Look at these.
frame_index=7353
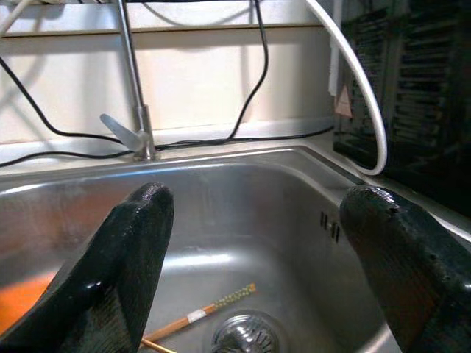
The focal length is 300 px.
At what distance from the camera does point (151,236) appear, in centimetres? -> ~7.8 cm
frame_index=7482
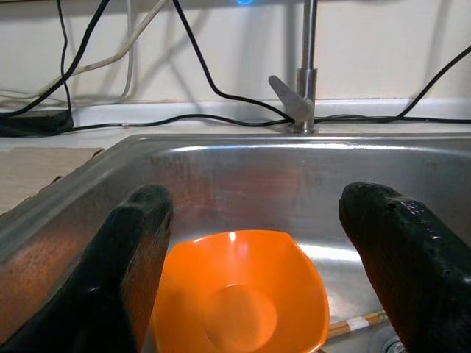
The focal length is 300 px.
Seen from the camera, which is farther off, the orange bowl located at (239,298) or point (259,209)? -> point (259,209)
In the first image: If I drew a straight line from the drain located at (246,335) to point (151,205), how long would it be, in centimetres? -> ~37.5 cm
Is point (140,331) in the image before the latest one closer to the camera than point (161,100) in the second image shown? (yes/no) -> yes
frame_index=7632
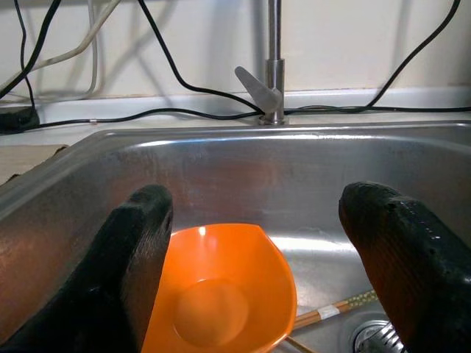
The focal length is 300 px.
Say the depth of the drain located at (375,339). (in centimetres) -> ~32.7 cm
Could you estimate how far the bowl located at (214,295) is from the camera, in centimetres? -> ~36.8 cm
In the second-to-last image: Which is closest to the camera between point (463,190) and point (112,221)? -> point (112,221)
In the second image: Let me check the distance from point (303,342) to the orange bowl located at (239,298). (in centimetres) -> ~10.9 cm
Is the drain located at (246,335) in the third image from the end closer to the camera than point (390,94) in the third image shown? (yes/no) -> yes
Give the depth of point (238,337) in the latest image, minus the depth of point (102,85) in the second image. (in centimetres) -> -20.5 cm
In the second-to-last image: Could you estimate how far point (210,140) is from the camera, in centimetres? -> ~42.7 cm
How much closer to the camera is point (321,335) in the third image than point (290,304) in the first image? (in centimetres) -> 7.5 cm
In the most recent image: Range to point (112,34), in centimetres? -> ~46.1 cm
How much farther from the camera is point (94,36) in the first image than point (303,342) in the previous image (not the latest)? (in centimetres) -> 20.8 cm
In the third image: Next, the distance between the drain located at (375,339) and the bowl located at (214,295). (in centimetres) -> ~19.1 cm
